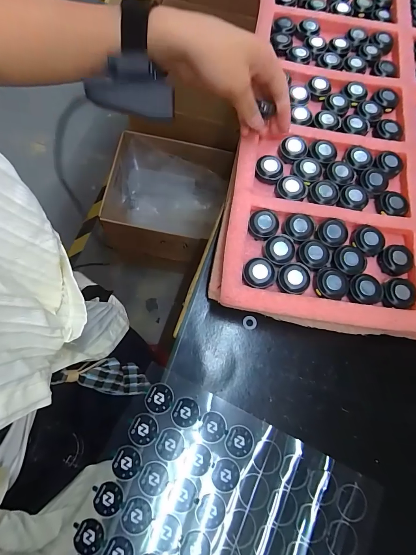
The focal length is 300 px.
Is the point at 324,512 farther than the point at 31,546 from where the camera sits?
No

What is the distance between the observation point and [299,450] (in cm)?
27.3

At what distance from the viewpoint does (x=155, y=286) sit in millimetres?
1055

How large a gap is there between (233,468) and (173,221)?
2.722 ft

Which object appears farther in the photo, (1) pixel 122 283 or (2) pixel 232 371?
(1) pixel 122 283

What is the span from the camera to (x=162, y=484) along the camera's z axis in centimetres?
25.9

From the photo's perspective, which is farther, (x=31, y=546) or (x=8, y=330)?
(x=31, y=546)

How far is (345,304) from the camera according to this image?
0.27 metres

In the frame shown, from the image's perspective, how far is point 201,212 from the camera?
99.8cm

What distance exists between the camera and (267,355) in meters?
0.30

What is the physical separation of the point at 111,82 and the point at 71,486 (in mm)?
432

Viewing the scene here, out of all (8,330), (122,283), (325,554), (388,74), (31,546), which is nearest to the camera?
(8,330)

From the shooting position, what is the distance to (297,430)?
28.0 cm

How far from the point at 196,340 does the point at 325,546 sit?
201 millimetres

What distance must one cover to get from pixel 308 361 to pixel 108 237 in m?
0.65

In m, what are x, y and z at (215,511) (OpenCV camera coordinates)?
(0.006, 0.197, 0.256)

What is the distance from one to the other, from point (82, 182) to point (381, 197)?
1.17 m

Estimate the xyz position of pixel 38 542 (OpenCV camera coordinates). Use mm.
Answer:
(-166, 259, 297)

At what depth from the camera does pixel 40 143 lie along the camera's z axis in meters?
1.23

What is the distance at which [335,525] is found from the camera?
0.26 meters

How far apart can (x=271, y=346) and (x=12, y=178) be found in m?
0.26

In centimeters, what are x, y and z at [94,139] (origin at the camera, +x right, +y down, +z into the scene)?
(-45.3, -55.2, 120.2)

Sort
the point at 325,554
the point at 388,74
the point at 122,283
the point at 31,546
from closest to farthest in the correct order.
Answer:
the point at 325,554 → the point at 31,546 → the point at 388,74 → the point at 122,283
